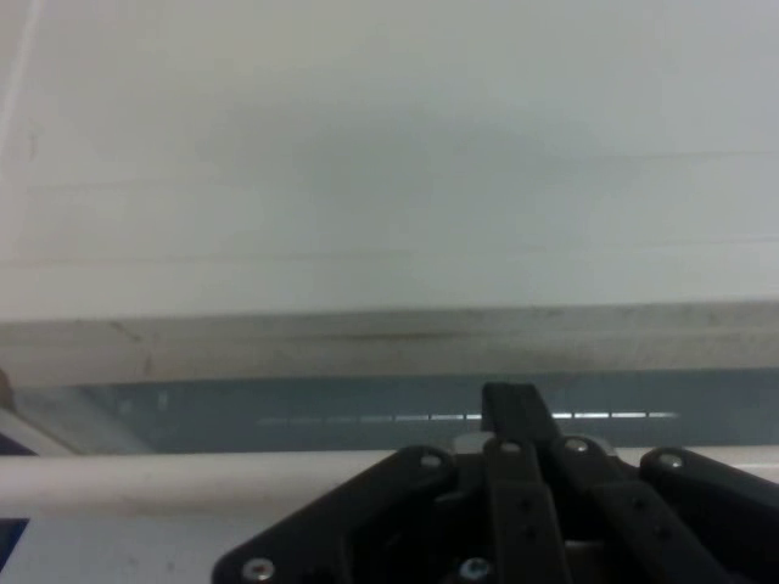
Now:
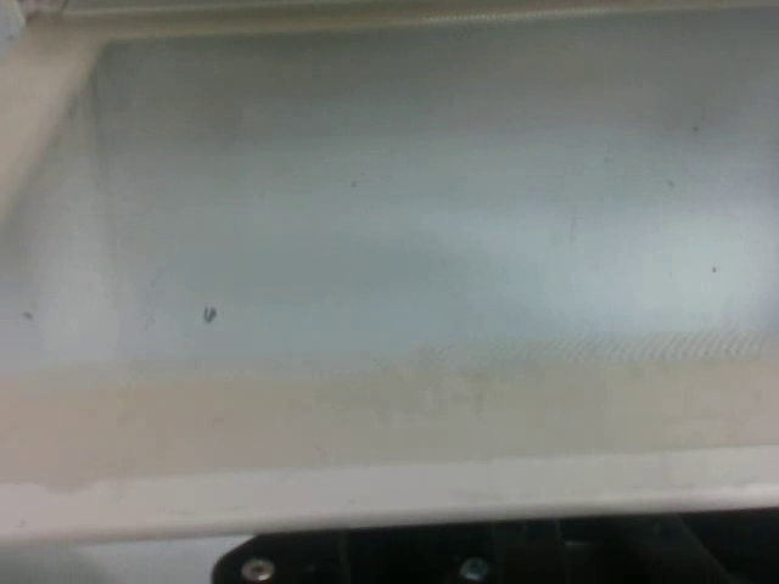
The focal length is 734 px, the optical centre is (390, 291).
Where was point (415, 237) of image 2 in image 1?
out of view
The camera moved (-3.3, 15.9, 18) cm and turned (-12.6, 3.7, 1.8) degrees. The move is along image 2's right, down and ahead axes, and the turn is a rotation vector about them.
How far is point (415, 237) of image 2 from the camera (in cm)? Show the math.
Same point in image 1: out of view, so can't triangulate
Estimated depth ≈ 31.5 cm
